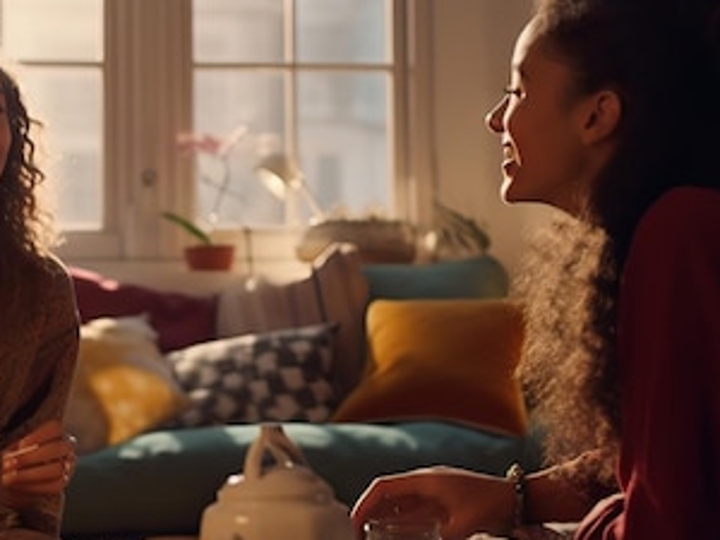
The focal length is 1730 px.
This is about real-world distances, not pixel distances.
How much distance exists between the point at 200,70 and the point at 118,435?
1.56m

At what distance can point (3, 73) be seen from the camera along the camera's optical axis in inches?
102

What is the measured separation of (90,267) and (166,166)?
14.6 inches

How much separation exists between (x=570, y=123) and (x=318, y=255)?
9.44ft

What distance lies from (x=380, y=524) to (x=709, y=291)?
380 mm

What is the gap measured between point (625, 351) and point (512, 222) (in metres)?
3.29

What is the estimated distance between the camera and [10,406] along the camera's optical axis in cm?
237

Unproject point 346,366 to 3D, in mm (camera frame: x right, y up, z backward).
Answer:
(-33, -241, -4366)

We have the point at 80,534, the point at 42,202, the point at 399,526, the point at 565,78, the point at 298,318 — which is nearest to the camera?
the point at 399,526

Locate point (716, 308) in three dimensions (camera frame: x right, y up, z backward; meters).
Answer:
(0.33, -0.04, -1.65)

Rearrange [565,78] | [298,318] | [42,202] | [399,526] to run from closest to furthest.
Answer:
[399,526], [565,78], [42,202], [298,318]

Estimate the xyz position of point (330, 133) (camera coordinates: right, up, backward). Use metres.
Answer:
(-0.09, 0.40, -5.15)

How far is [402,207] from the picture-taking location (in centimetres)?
518

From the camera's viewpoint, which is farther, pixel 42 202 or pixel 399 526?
pixel 42 202

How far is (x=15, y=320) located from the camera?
2432 mm

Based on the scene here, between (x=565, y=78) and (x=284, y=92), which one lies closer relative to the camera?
(x=565, y=78)

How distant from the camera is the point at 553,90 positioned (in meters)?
2.00

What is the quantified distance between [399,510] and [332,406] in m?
2.18

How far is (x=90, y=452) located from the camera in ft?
12.2

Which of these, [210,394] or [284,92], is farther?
[284,92]

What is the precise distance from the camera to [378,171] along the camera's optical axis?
204 inches

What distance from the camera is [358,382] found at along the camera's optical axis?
14.2ft

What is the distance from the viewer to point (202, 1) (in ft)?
16.6
